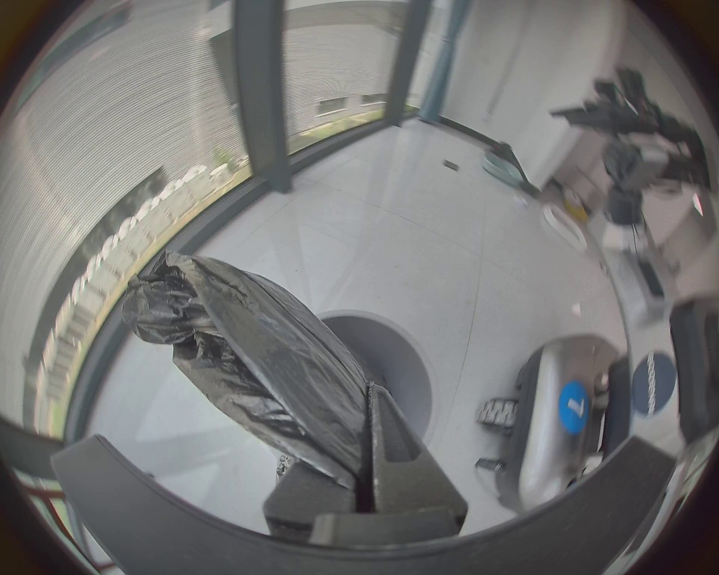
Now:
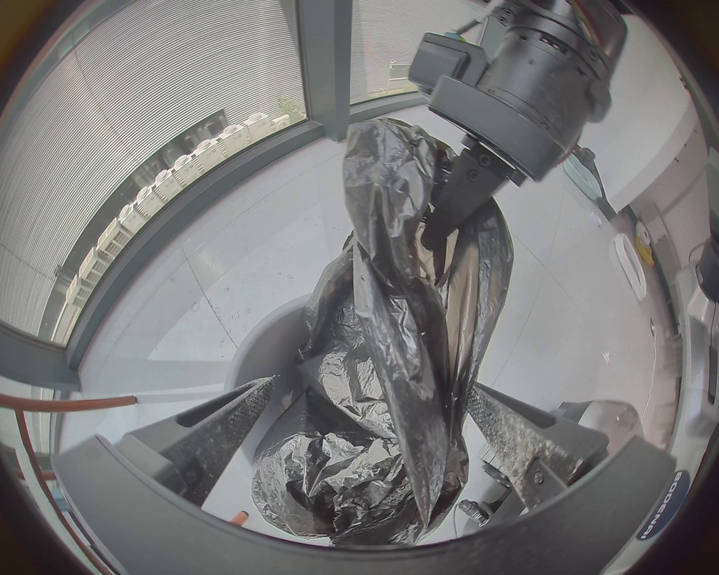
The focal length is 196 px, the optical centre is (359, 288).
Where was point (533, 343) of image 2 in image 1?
[486, 319]
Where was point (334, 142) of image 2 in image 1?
[280, 193]
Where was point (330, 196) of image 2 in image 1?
[286, 245]
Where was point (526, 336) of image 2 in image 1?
[479, 316]
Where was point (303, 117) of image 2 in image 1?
[249, 173]
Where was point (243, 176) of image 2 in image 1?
[204, 239]
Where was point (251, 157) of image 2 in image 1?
[208, 220]
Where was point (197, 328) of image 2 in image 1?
[194, 387]
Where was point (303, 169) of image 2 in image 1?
[256, 224]
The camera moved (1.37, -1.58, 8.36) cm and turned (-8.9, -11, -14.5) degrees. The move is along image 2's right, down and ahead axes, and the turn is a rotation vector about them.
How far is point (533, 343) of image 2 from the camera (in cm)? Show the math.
Match in image 1: (486, 319)
Lens distortion: too large to triangulate
Estimated depth: about 41.1 cm
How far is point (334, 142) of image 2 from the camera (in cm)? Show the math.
Match in image 1: (280, 193)
Lens distortion: too large to triangulate
Estimated depth: about 62.4 cm
